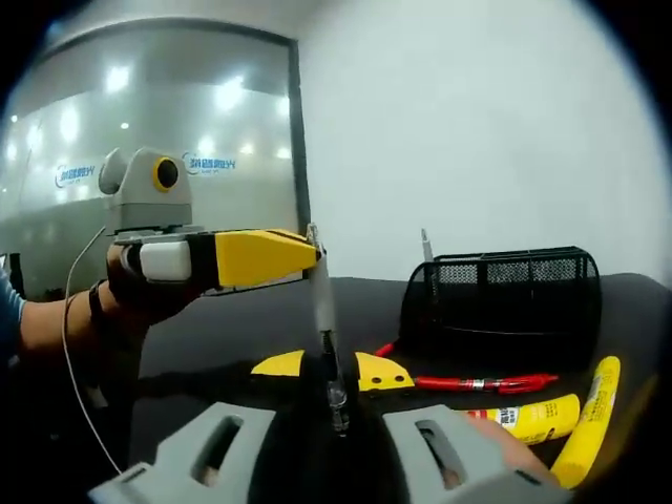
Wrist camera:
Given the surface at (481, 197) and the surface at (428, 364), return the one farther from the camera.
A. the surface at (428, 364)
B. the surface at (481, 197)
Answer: B
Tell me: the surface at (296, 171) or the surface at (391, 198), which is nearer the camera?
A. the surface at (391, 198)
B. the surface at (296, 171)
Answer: A
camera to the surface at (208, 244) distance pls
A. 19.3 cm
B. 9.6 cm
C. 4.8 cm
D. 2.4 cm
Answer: B
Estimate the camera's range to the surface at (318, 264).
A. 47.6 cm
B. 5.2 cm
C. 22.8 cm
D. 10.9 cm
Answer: D
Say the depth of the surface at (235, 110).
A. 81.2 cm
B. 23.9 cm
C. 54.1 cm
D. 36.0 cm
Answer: A
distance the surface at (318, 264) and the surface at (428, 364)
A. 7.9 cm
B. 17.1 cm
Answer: B
